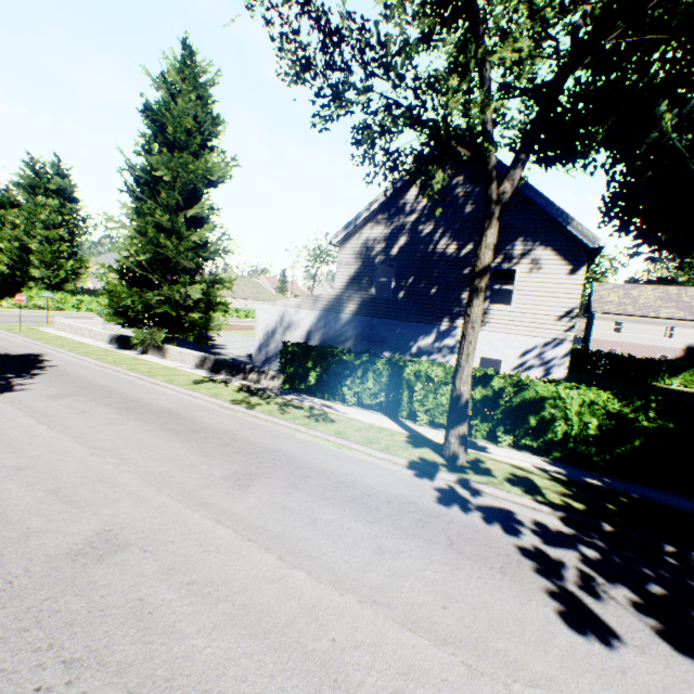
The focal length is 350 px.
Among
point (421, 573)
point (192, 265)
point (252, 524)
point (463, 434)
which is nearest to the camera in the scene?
point (421, 573)

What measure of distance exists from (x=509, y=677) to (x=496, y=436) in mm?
7790

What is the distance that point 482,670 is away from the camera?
3.83 metres

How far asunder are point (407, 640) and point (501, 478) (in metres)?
5.34

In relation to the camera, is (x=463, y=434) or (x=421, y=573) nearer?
(x=421, y=573)

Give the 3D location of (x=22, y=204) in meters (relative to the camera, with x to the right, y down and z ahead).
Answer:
(-53.96, -23.69, 57.66)

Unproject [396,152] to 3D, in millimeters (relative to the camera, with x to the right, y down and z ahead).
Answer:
(1163, -4588, 8180)

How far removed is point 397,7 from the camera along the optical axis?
533 centimetres

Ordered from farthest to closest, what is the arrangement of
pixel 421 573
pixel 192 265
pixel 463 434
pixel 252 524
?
pixel 192 265
pixel 463 434
pixel 252 524
pixel 421 573

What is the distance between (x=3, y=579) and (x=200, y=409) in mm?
7142

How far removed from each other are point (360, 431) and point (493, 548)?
17.2 ft

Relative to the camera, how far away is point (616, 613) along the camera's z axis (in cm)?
484

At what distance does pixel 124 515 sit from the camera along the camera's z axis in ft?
18.8

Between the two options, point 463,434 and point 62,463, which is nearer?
point 62,463

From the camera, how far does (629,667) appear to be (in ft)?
13.3

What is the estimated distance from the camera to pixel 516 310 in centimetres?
1328

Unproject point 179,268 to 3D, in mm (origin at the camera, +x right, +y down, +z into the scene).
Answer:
(-9113, -4276, 18875)

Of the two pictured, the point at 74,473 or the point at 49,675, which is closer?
the point at 49,675

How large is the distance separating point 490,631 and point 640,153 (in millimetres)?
15408

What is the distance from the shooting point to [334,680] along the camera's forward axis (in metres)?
3.56

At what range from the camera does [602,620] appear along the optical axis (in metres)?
4.68

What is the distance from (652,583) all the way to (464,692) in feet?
13.6

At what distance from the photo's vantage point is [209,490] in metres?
6.72
